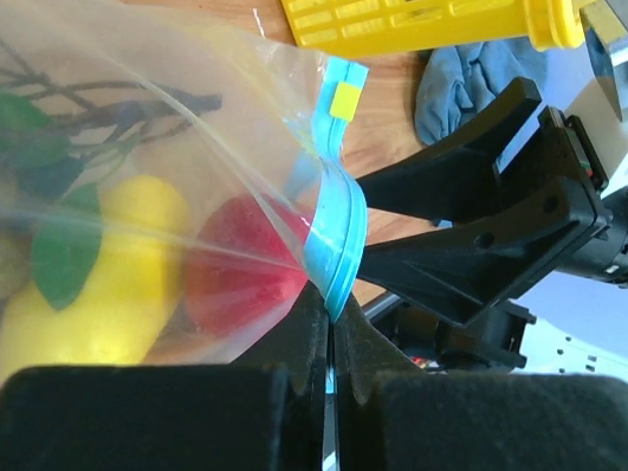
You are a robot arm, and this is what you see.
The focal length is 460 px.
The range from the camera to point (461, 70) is 22.5 inches.
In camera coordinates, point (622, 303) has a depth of 27.3 inches.
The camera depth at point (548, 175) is 8.5 inches.
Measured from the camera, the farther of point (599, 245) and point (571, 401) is point (599, 245).
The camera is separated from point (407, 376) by 1.3 inches.
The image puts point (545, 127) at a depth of 9.0 inches.
